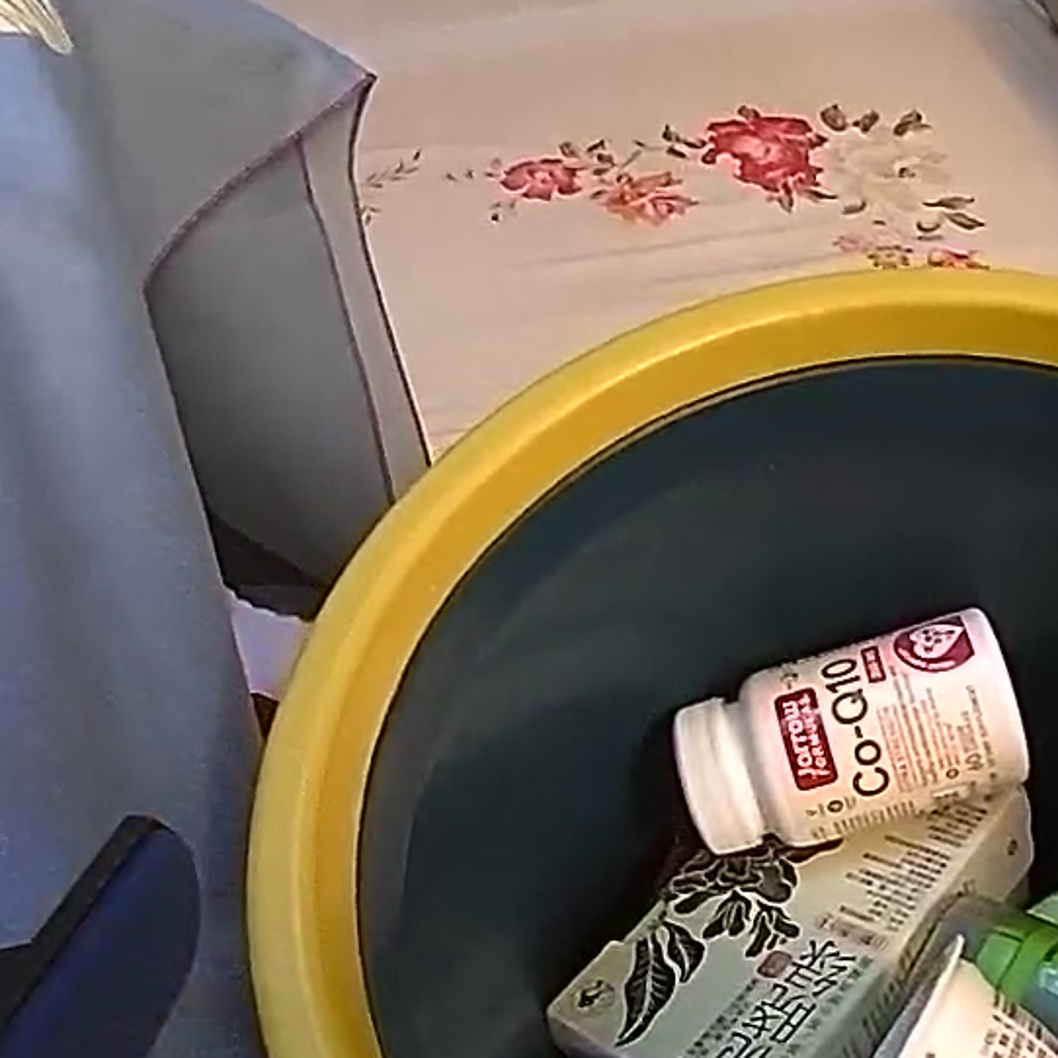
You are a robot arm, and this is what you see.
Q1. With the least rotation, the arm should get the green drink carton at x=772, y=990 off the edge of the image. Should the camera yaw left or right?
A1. Left.

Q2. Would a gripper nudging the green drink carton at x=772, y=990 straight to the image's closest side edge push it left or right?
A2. Right.

